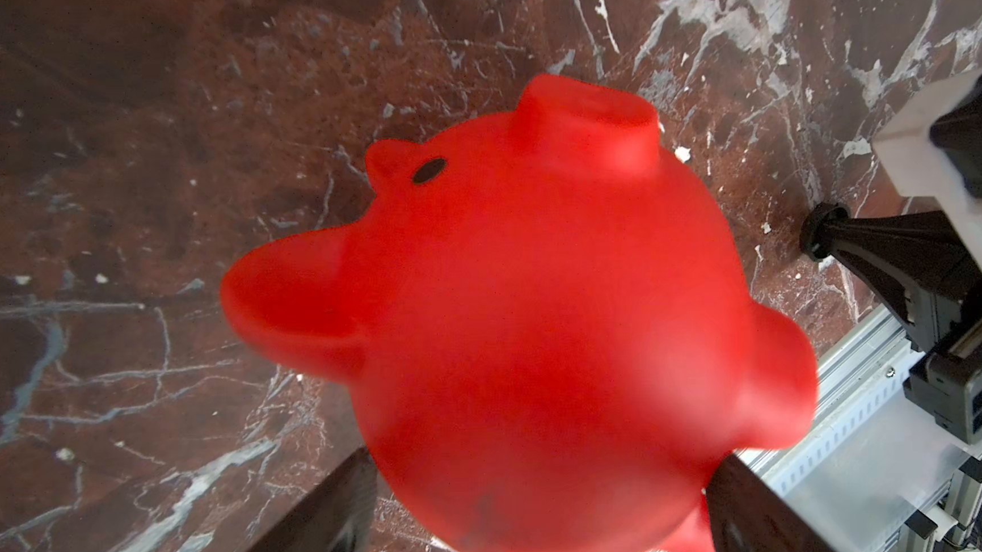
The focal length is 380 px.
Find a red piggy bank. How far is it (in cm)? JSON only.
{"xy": [535, 322], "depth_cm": 6.8}
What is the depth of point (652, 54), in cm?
15.4
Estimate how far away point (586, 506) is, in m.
0.071
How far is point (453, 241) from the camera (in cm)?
7.1
